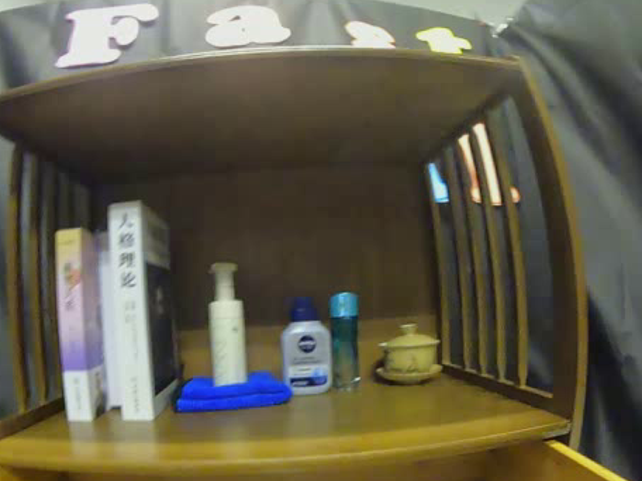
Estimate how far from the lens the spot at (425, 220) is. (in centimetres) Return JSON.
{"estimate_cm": 74.1}
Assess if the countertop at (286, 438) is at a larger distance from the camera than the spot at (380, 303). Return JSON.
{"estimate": false}
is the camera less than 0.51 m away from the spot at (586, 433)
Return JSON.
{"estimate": false}
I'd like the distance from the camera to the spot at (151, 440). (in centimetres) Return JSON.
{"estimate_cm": 34.6}
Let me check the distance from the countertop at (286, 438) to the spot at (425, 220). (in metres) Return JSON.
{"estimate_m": 0.488}
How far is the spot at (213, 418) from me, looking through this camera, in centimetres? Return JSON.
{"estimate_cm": 43.4}
